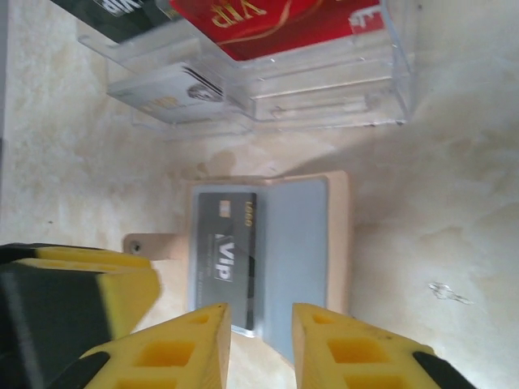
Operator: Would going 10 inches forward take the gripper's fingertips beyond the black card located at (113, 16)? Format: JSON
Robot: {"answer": true}
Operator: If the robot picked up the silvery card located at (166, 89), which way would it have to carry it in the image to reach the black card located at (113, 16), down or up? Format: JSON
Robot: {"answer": "up"}
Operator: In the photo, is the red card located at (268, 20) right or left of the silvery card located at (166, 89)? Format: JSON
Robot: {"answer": "right"}
